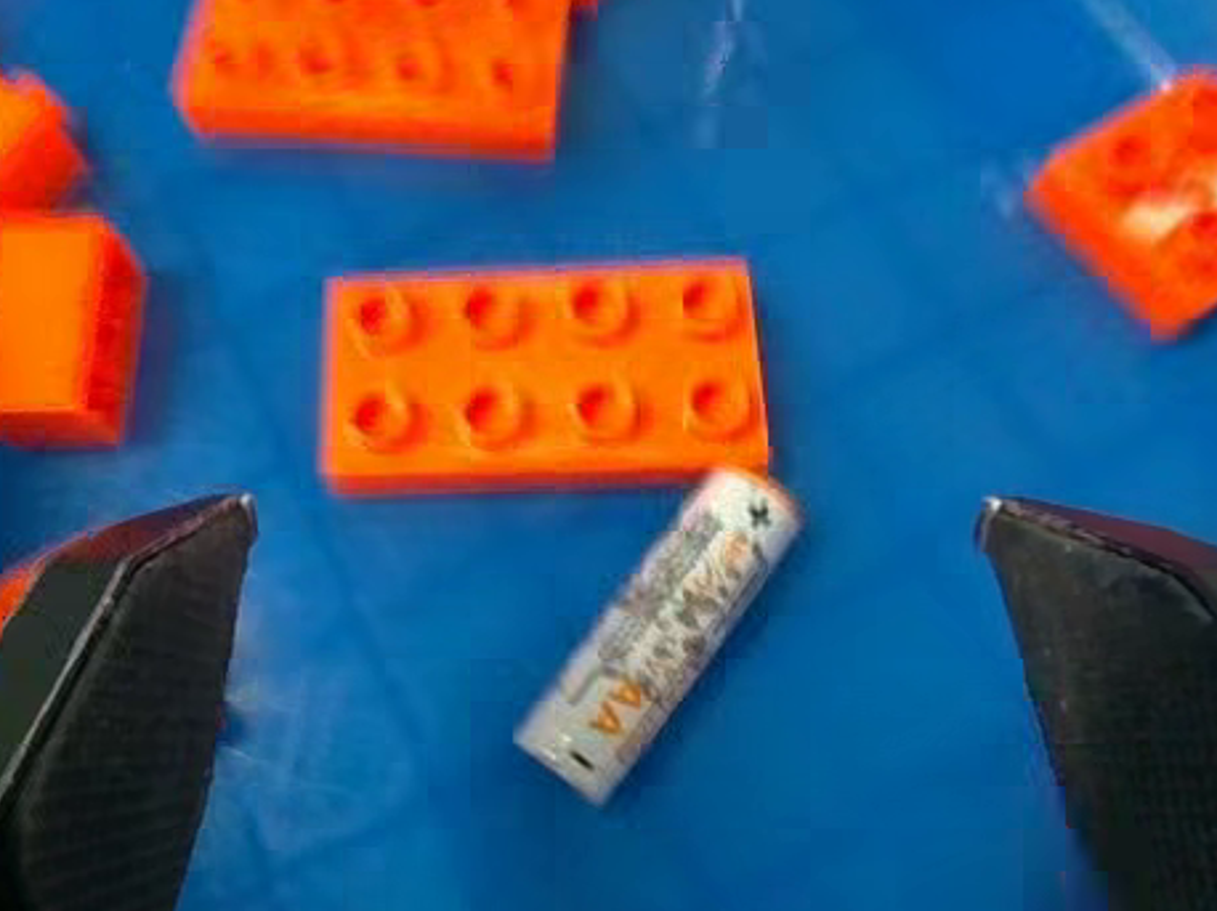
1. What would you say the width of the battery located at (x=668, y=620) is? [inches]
0.6 inches
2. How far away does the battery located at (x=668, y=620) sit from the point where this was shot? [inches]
5.4 inches
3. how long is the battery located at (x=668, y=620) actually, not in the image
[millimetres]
48 millimetres
